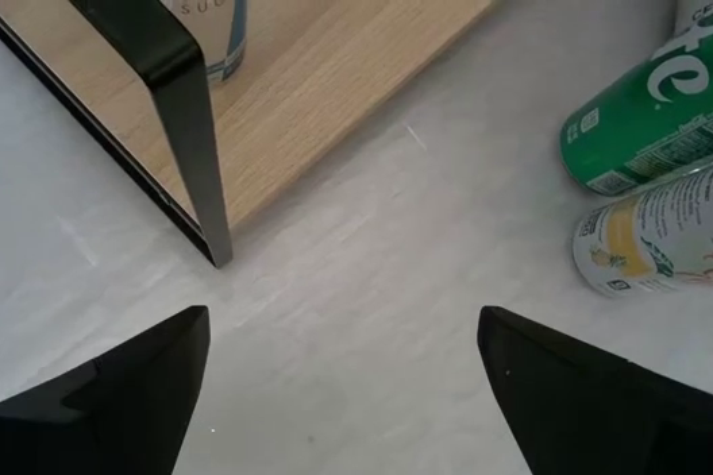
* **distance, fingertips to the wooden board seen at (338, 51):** 16.7 centimetres
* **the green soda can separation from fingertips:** 21.7 centimetres
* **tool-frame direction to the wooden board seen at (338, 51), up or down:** up
